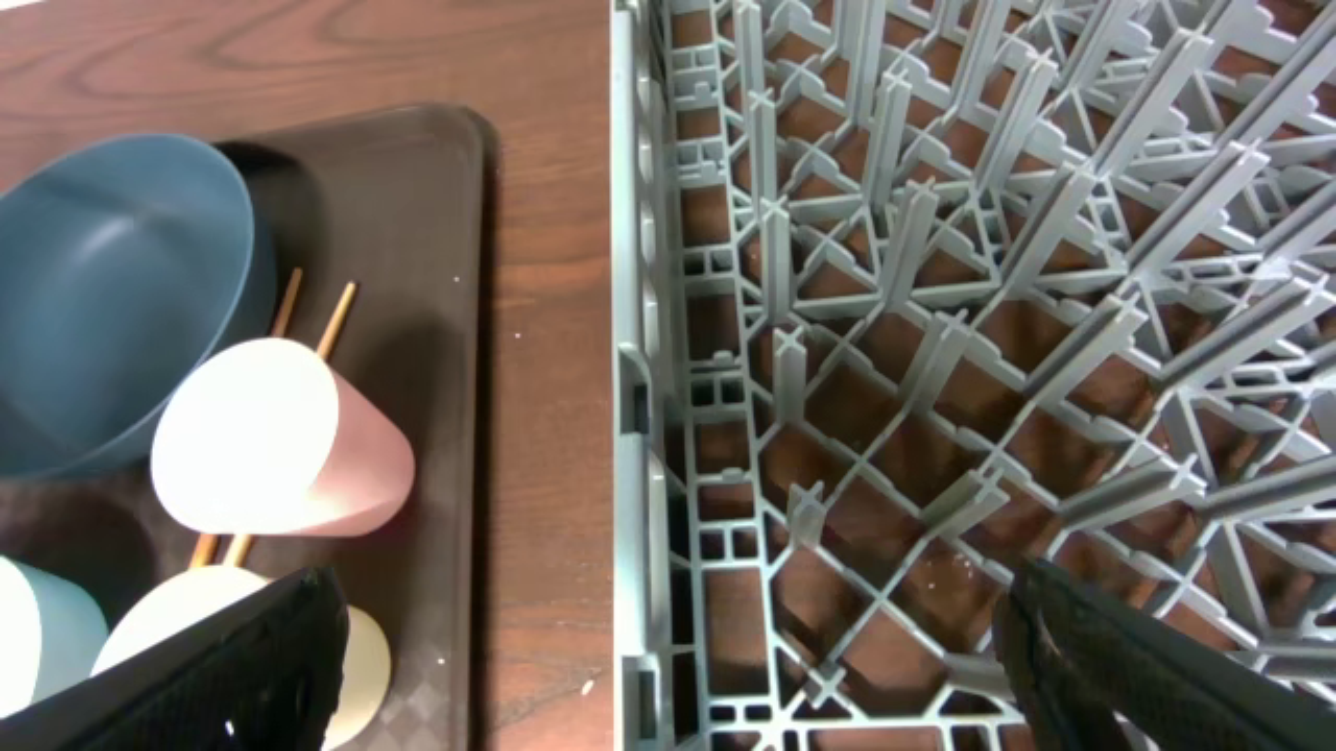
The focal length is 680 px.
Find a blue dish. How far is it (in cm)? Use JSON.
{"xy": [136, 253], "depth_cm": 40.5}
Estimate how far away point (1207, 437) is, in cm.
27.3
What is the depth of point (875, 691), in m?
0.27
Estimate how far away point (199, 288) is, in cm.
39.0
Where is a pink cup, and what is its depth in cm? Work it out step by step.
Pixel: (280, 451)
Endpoints: (283, 341), (283, 533)
Apparent size = 533 − 341 = 192 px
True size ≈ 7.5 cm
Depth = focal length × true size ÷ apparent size = 680 × 7.5 ÷ 192 = 26.6 cm
